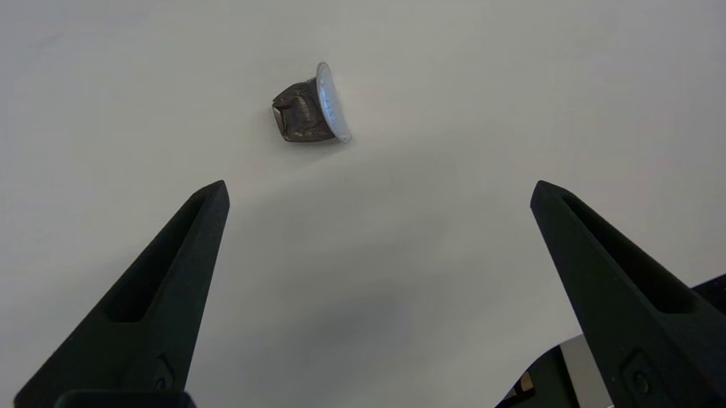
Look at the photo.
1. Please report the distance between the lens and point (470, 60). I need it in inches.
7.6 in
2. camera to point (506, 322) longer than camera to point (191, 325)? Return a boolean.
true
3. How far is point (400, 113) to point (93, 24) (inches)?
5.5 in
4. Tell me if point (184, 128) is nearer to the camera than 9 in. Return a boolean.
true
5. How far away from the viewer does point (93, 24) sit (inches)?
6.8 in
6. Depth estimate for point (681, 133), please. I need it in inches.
8.3 in
